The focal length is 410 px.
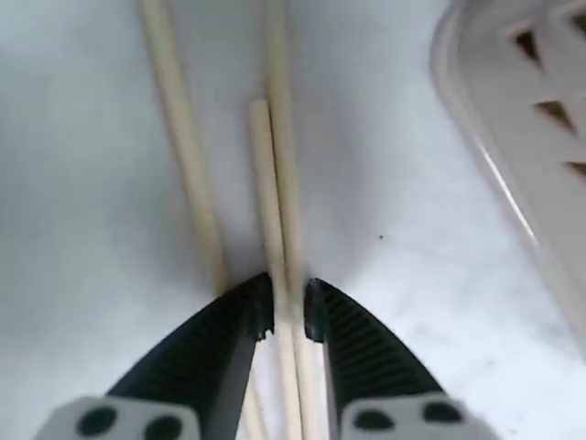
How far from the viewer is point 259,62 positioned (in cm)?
11.6

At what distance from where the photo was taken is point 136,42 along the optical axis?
4.41 inches

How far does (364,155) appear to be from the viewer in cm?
12.0

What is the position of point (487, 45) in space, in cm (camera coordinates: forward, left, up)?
(10.6, -4.7, 4.5)

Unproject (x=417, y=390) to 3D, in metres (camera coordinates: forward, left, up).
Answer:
(0.085, -0.024, -0.035)

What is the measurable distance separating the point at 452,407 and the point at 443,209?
6.4cm

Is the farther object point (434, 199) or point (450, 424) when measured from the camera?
point (434, 199)

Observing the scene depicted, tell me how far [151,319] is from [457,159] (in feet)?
0.346

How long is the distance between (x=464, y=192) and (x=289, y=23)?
7.1cm

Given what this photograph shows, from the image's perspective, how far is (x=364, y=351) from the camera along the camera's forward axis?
0.098m

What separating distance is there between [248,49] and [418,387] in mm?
96

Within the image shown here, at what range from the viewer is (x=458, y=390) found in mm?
142

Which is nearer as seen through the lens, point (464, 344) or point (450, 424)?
point (450, 424)

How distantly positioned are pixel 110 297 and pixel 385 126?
0.096 meters

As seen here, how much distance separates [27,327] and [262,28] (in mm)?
111

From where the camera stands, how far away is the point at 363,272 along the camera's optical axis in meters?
0.129

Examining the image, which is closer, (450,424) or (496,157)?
(450,424)

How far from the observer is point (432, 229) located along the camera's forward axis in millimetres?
128

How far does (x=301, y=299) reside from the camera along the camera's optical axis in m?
0.131

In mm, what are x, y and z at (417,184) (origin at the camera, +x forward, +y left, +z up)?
(124, -35, 11)

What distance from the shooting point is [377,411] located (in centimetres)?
7.8
